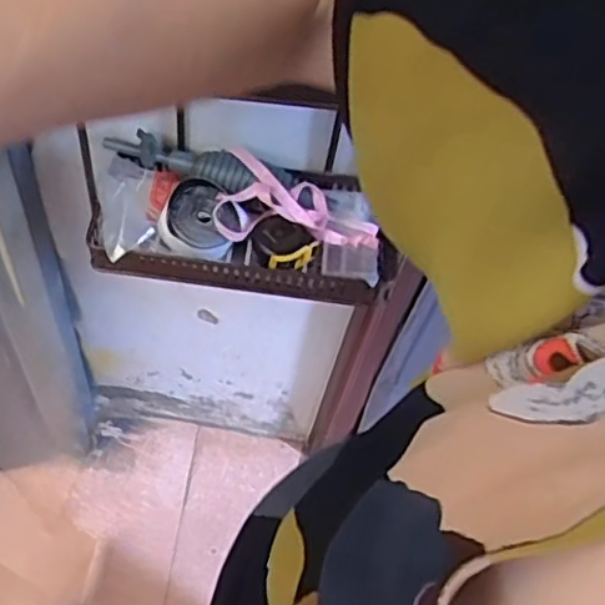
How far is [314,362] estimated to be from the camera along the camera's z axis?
1.266 metres

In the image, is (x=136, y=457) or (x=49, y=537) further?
(x=136, y=457)

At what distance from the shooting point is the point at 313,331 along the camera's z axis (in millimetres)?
1179

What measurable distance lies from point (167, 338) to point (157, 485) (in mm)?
370

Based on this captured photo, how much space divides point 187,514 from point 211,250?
80.4cm

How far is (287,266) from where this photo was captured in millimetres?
785

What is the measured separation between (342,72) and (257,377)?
1086mm

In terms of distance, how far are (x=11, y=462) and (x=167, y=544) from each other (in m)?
0.348

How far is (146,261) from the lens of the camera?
2.524 feet

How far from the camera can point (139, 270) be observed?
0.783 metres

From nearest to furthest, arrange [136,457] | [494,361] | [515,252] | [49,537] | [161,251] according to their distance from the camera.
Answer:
[515,252], [494,361], [161,251], [49,537], [136,457]

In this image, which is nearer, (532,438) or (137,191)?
(532,438)

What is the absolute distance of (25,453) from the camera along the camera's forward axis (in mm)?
1302

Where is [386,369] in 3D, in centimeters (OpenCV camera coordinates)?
(14.0, 11.9, 130.4)

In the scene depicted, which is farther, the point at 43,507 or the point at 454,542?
the point at 43,507

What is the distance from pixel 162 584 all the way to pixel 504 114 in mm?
1297

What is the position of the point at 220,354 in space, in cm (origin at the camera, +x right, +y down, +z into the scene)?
(-15.5, 9.5, 127.1)

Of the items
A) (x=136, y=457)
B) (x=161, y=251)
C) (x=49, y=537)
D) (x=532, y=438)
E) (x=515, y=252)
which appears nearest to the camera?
(x=532, y=438)

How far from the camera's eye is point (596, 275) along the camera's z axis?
234 millimetres

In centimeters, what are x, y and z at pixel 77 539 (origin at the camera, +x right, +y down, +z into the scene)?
(-44.5, 46.8, 134.2)

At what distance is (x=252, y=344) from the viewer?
1.229 meters

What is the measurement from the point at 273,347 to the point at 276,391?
16.6 cm

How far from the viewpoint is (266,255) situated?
782 millimetres
